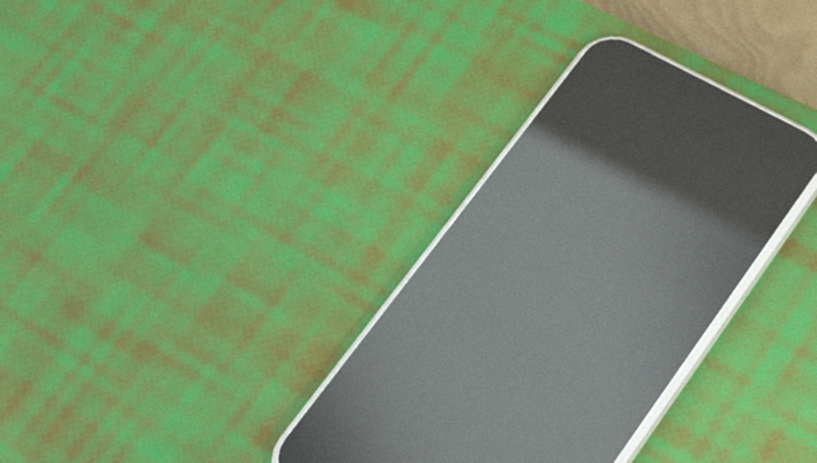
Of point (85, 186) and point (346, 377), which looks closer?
point (346, 377)

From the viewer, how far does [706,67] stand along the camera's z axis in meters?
0.511

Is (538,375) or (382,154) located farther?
(382,154)

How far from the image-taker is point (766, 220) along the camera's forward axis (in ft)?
1.565

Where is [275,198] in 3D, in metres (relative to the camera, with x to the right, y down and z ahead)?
(-0.037, -0.009, 0.509)

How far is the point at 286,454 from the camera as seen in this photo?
46.3 cm

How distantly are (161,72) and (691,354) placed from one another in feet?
0.582

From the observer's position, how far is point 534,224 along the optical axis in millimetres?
485

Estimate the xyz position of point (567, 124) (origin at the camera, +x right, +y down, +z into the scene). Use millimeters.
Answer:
(43, -29, 499)

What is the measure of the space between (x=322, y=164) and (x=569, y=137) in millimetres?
70

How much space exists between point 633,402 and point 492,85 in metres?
0.108

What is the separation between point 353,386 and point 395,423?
0.051 feet

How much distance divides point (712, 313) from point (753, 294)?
16mm

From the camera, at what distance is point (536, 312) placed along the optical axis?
1.552ft

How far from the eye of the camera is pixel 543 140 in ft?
1.631

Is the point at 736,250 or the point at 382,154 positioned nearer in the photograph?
the point at 736,250

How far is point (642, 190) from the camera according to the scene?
0.486m

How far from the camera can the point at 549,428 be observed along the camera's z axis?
0.457 metres

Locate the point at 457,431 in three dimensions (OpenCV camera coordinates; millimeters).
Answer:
(12, 50, 460)

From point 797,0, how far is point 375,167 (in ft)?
0.404

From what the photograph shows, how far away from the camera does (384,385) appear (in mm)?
469
